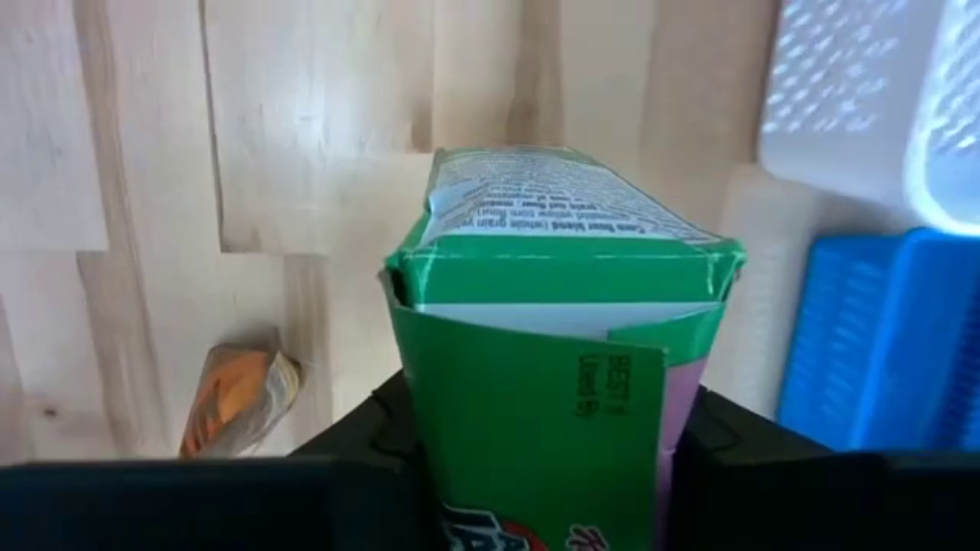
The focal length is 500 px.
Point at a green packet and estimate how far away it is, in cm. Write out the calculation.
Pixel: (556, 283)
Edge pixels: (390, 310), (663, 397)
Size in pixels = √((663 - 390)² + (397 - 310)²) = 287 px
Physical size ≈ 3.2 cm
Depth = focal length × physical size / size in pixels = 500 × 3.2 / 287 = 5.6 cm
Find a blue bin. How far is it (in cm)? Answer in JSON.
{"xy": [849, 372], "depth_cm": 20.2}
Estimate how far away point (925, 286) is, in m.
0.244
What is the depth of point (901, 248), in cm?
17.8
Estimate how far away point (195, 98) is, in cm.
19.2
